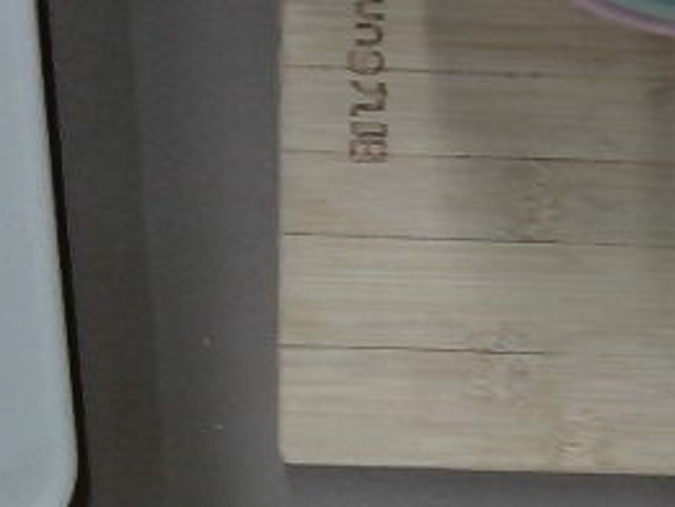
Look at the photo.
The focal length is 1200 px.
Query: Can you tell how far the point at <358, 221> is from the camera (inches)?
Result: About 12.9 in.
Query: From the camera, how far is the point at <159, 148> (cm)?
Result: About 34.9 cm.
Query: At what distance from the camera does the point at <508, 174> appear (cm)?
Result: About 32.5 cm.
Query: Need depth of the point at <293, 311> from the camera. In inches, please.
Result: About 13.0 in.
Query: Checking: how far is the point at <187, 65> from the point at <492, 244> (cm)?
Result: About 10.0 cm.
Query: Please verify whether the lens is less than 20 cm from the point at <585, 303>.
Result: No.
